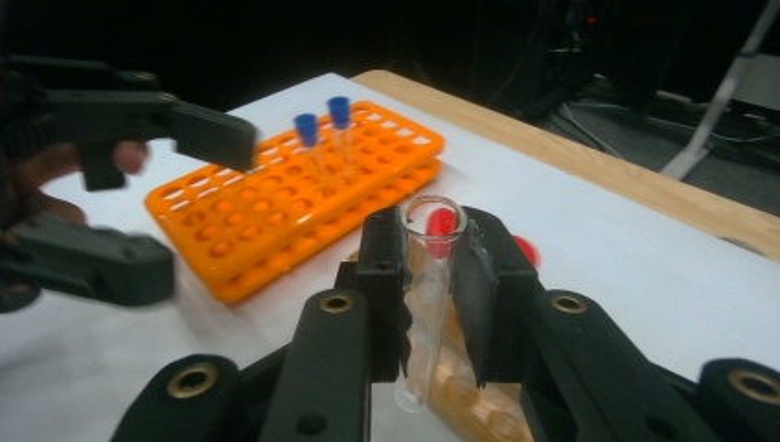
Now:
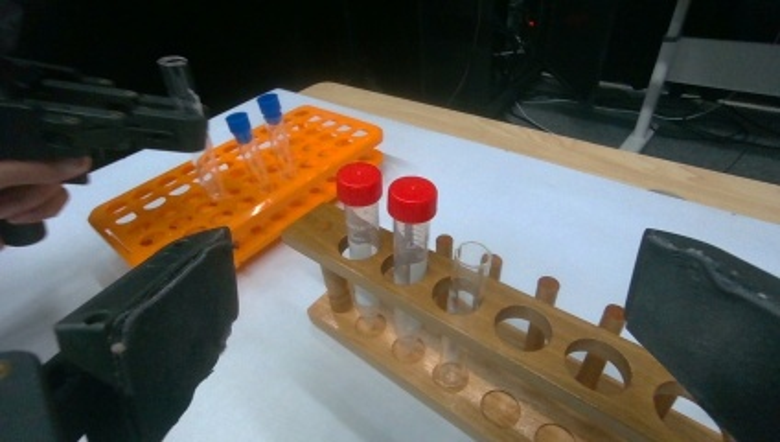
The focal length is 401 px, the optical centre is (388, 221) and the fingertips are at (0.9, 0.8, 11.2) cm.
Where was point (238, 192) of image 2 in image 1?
[294, 191]
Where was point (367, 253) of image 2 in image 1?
[434, 296]
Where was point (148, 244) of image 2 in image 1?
[203, 239]
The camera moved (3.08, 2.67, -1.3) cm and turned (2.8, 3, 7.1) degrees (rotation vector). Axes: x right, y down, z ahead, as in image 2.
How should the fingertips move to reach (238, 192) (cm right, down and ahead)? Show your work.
Same point in image 1: (294, 191)
Lens distortion: small
Without the rotation = (294, 191) rotated by (-2.8, -3, -7.1) degrees = (270, 224)
Disparity in x = 270 - 238 = 32 px
Pixels from centre = 270 - 388 = -118 px
Depth = (focal length * move right - pixels from centre * move ahead) / disparity = (401 * 3.08 - (-118) * (-1.3)) / 32 = (1235.08 - 153.4) / 32 = 1081.68 / 32 = 33.8 cm
Right of the camera = (x - centre x) * depth / focal length = (238 - 388) * 33.8 / 401 = -12.6 cm
Down from the camera = (y - centre y) * depth / focal length = (192 - 221) * 33.8 / 401 = -2.4 cm
Offset = (right, down, depth) - fingertips = (-12.6, -2.4, 33.8) - (0.9, 0.8, 11.2) = (-13.5, -3.2, 22.6) cm
If I closed now, would that point be between the fingertips? no
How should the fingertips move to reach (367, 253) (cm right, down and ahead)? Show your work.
Same point in image 1: (434, 296)
Lens distortion: small
Without the rotation = (434, 296) rotated by (-2.8, -3, -7.1) degrees = (423, 311)
Disparity in y = 311 - 253 = 58 px
Pixels from centre = 311 - 221 = 90 px
Depth = (focal length * move down - pixels from centre * move ahead) / disparity = (401 * 2.67 - 90 * (-1.3)) / 58 = (1070.67 - (-117)) / 58 = 1187.67 / 58 = 20.5 cm
Right of the camera = (x - centre x) * depth / focal length = (367 - 388) * 20.5 / 401 = -1.1 cm
Down from the camera = (y - centre y) * depth / focal length = (253 - 221) * 20.5 / 401 = 1.6 cm
Offset = (right, down, depth) - fingertips = (-1.1, 1.6, 20.5) - (0.9, 0.8, 11.2) = (-2.0, 0.8, 9.3) cm
If I closed now, would that point be between the fingertips? no
